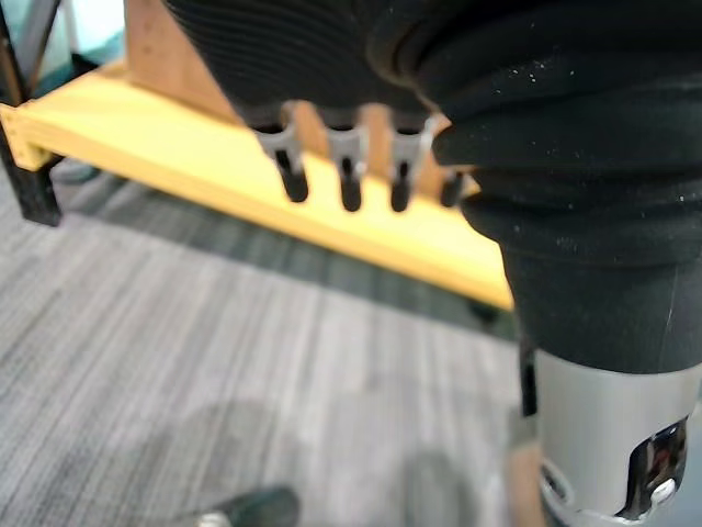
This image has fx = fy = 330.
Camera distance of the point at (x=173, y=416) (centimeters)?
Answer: 41.2 centimeters
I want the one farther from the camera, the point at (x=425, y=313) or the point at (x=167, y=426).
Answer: the point at (x=425, y=313)
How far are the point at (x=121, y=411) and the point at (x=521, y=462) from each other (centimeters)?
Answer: 58.5 centimeters
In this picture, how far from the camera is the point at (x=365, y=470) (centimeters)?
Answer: 46.9 centimeters
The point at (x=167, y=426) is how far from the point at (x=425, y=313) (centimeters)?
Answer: 49.3 centimeters
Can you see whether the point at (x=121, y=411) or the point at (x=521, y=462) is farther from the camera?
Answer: the point at (x=521, y=462)
